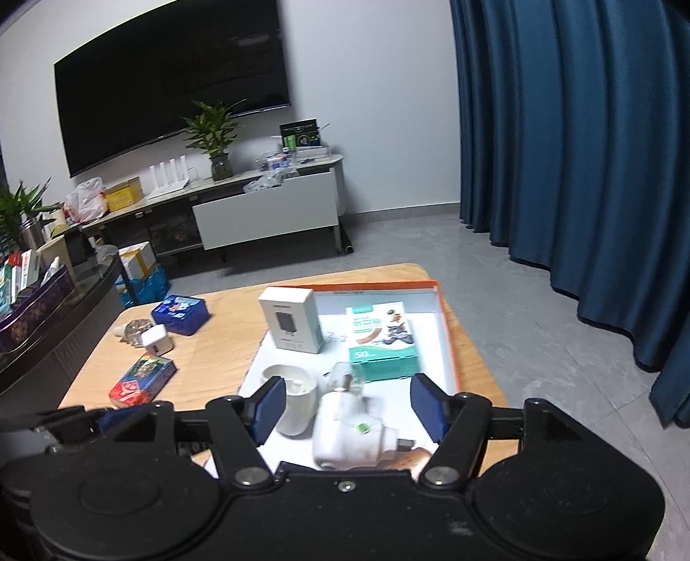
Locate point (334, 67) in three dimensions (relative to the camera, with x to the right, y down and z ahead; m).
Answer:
(-0.057, -1.125, 1.444)

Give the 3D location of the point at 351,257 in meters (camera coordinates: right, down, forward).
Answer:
(0.031, -0.107, 1.535)

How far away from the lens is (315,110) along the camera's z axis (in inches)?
61.56

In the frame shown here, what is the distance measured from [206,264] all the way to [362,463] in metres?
1.660

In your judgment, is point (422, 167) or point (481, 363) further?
point (422, 167)

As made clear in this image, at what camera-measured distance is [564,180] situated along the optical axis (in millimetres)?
959

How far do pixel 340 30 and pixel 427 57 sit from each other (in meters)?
0.482

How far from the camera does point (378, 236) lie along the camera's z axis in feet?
5.664

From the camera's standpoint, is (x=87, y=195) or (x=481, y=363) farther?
(x=87, y=195)

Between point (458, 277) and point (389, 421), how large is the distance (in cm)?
109.5

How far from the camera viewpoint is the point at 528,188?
3.798 feet

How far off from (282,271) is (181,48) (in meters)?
1.348

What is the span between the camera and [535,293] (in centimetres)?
110.7

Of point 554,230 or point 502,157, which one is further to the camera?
point 502,157

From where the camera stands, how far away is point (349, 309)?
0.396 m

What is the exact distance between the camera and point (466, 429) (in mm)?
71

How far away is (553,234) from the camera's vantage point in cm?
112.5

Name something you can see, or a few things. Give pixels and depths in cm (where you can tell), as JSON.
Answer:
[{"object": "tray", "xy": [430, 346], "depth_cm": 36.5}, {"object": "glass bulb", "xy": [351, 430]}]
